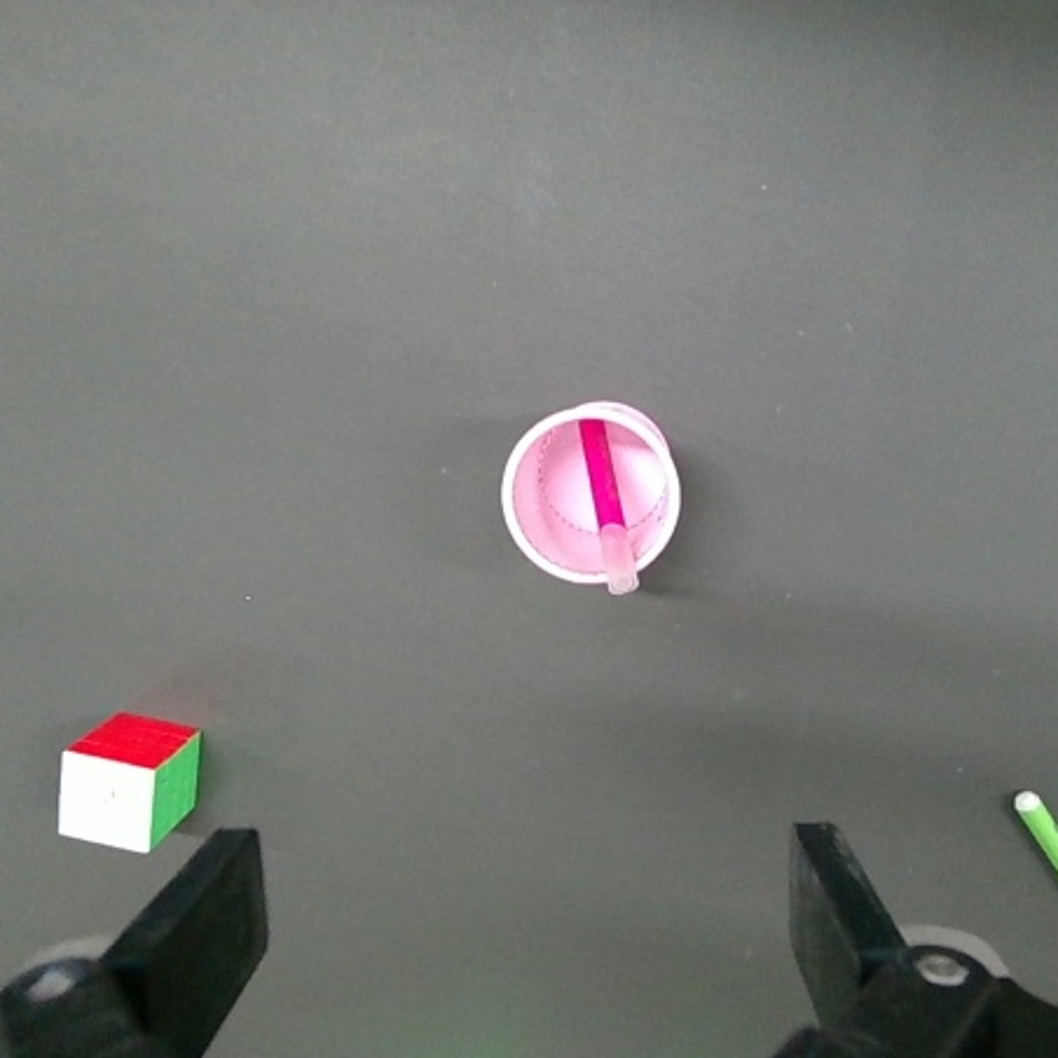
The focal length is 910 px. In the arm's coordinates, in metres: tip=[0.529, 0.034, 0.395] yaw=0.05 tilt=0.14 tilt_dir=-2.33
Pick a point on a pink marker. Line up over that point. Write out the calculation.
Pink marker: pixel (619, 562)
Going straight down, the gripper lands at: (627, 555)
Gap right in the image: about -0.004 m
Gap up in the image: about -0.002 m
Image right, in the arm's axes = (cos(yaw), sin(yaw)) = (cos(0.05), sin(0.05)) = (0.999, 0.050)
Image up, in the arm's axes = (-sin(yaw), cos(yaw)) = (-0.050, 0.999)
Move = gap right * image right + gap up * image up = -0.004 * (0.999, 0.050) + (-0.002) * (-0.050, 0.999) = (-0.004, -0.002) m
Target = tip + move = (0.529, 0.034) + (-0.004, -0.002) = (0.525, 0.032) m
Distance to move = sqrt((-0.004)^2 + (-0.002)^2) = 0.004 m
Lined up already (within 0.02 m)? 0.004 < 0.02, so yes
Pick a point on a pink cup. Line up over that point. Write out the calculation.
Pink cup: pixel (546, 485)
Going straight down, the gripper lands at: (627, 555)
Gap right in the image: about -0.051 m
Gap up in the image: about 0.029 m
Image right, in the arm's axes = (cos(yaw), sin(yaw)) = (cos(0.05), sin(0.05)) = (0.999, 0.050)
Image up, in the arm's axes = (-sin(yaw), cos(yaw)) = (-0.050, 0.999)
Move = gap right * image right + gap up * image up = -0.051 * (0.999, 0.050) + 0.029 * (-0.050, 0.999) = (-0.052, 0.026) m
Target = tip + move = (0.529, 0.034) + (-0.052, 0.026) = (0.477, 0.060) m
Distance to move = sqrt((-0.052)^2 + 0.026^2) = 0.058 m
Lined up already (within 0.02 m)? 0.058 >= 0.02, so no
